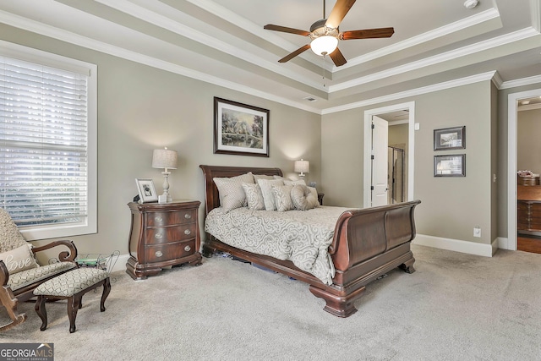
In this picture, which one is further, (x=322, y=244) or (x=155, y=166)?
(x=155, y=166)

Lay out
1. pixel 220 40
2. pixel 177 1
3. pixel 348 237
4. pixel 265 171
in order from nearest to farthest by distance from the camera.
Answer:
pixel 348 237
pixel 177 1
pixel 220 40
pixel 265 171

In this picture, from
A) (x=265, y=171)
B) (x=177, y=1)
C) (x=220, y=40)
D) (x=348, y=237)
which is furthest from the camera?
(x=265, y=171)

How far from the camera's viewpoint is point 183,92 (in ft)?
12.3

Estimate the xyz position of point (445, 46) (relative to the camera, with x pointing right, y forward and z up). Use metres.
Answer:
(2.33, 3.49, 1.77)

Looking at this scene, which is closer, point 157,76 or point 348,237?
point 348,237

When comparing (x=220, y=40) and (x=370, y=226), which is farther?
(x=220, y=40)

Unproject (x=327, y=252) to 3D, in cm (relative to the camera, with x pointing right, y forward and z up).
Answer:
(49, 225, -61)

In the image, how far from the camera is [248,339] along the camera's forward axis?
72.1 inches

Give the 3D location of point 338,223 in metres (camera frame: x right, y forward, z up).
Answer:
(0.57, 2.21, -0.36)

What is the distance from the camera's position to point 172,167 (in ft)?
10.8

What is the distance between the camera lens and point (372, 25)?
349cm

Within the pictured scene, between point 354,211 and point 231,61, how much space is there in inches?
103

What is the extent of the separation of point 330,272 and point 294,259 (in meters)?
0.38

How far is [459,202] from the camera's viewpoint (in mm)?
4145

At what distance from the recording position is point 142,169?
3.37 metres

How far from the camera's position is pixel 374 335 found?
1.89 metres

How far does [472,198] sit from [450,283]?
1.86 m

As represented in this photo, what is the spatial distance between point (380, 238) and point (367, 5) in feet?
8.74

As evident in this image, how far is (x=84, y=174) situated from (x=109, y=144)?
1.40 ft

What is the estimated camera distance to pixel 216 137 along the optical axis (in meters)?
4.13

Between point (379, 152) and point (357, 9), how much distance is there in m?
2.95

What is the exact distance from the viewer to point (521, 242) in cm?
471
